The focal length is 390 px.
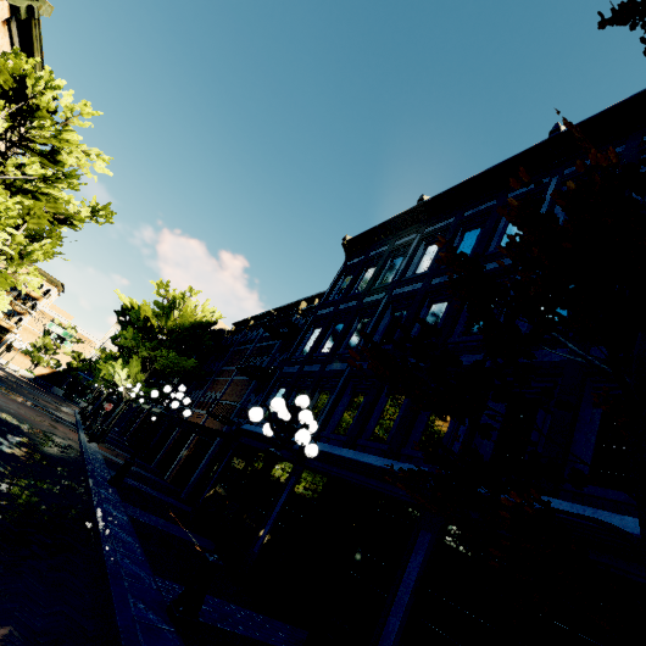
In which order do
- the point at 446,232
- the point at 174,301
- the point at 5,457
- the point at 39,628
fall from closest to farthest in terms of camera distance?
the point at 39,628 → the point at 5,457 → the point at 446,232 → the point at 174,301

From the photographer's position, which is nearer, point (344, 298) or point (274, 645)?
point (274, 645)

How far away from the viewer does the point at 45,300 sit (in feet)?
181

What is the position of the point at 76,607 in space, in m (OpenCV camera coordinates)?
(-2.98, 3.47, 4.72)

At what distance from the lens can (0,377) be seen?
107 ft

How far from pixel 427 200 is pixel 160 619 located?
13980 mm

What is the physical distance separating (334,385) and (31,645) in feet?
30.2

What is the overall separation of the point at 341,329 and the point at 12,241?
17147 mm

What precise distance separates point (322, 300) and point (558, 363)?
478 inches

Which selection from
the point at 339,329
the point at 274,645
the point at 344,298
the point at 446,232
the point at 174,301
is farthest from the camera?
the point at 174,301

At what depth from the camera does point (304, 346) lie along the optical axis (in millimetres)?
16431

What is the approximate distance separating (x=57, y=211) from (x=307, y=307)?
563 inches

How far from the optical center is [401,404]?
9438mm

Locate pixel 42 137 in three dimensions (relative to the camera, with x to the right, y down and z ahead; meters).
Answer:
(-10.38, -6.85, 15.66)

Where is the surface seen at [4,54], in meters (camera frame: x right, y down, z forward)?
(-11.94, -10.06, 16.14)

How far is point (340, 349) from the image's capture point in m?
13.8

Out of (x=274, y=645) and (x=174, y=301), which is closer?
(x=274, y=645)

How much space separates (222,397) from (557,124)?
2040 centimetres

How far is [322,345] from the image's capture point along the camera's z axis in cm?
1513

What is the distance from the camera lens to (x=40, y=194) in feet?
56.3

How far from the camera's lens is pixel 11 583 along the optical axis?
15.0ft

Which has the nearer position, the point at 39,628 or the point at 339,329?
the point at 39,628

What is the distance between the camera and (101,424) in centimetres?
2960
